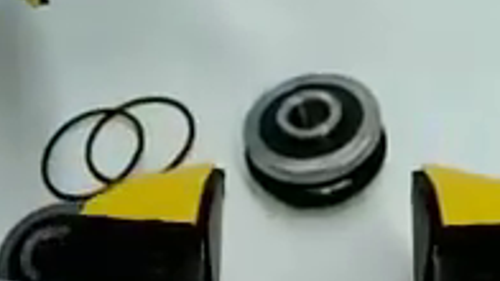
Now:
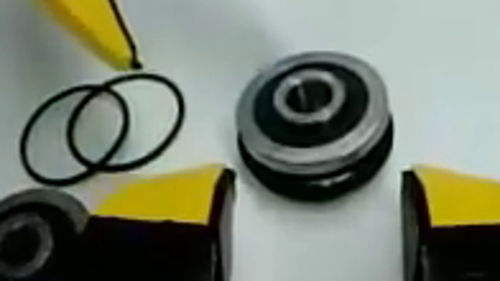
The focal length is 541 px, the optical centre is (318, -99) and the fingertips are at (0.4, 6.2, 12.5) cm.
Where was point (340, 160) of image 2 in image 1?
[338, 169]
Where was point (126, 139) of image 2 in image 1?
[141, 157]
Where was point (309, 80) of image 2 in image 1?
[309, 99]
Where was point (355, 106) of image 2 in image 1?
[351, 121]
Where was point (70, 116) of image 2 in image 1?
[87, 137]
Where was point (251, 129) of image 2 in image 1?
[256, 143]
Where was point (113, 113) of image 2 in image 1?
[128, 134]
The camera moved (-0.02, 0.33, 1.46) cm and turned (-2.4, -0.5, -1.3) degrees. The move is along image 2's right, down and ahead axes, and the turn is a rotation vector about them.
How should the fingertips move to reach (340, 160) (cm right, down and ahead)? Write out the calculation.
Same point in image 1: (338, 169)
Lens distortion: too large to triangulate
Depth ≈ 12.3 cm
Right of the camera ≈ 0.5 cm
Down from the camera ≈ 6.4 cm
From the fingertips = (right, down, depth) - fingertips = (0.5, 6.4, 12.3) - (0.4, 6.2, 12.5) = (0.1, 0.2, -0.2) cm
Would closing now pinch that exact spot? yes
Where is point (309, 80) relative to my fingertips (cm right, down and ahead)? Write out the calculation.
Same point in image 1: (309, 99)
Lens distortion: small
Corrected for the turn = (309, 99) rotated by (2.4, 0.5, 1.3) degrees = (310, 73)
Shift in y = 73 - 80 = -7 px, too small to triangulate
Depth ≈ 14.3 cm
Right of the camera ≈ -0.2 cm
Down from the camera ≈ 4.9 cm
From the fingertips = (right, down, depth) - fingertips = (-0.2, 4.9, 14.3) - (0.4, 6.2, 12.5) = (-0.6, -1.3, 1.8) cm
Would closing now pinch that exact spot? no
